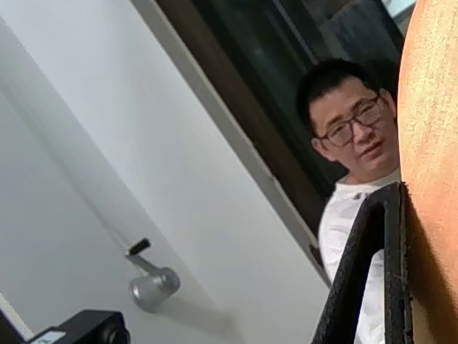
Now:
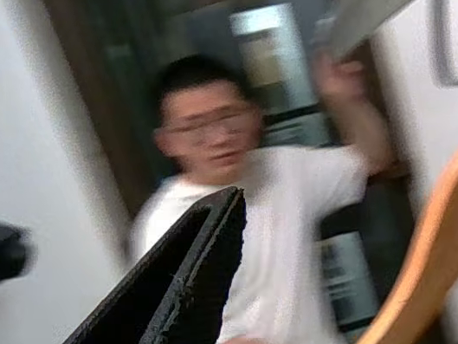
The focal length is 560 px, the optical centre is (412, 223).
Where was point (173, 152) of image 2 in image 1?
[332, 157]
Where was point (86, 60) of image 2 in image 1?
[243, 94]
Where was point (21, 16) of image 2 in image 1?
[183, 74]
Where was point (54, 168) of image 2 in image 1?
[242, 198]
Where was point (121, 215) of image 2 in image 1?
[304, 228]
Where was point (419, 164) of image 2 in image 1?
out of view
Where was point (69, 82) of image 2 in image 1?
[235, 119]
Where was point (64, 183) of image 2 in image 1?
[253, 209]
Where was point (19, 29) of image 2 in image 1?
[184, 85]
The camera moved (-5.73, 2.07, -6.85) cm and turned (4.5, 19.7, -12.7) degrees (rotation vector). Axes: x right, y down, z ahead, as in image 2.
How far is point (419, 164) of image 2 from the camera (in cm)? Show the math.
Match in image 1: out of view, so can't triangulate
Depth by eye ≈ 145.6 cm
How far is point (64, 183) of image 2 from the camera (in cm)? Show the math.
Match in image 1: (253, 209)
Lens distortion: small
Corrected for the turn = (253, 209) rotated by (-4.5, -19.7, 12.7) degrees = (18, 190)
Shift in x = 18 - 64 = -46 px
Pixels from centre = 18 - 412 = -394 px
Depth = (focal length * move right - pixels from centre * move ahead) / shift = (560 * (-5.73) - (-394) * (-6.85)) / (-46) = (-3208.8 - 2698.9) / (-46) = -5907.7 / (-46) = 128.4 cm
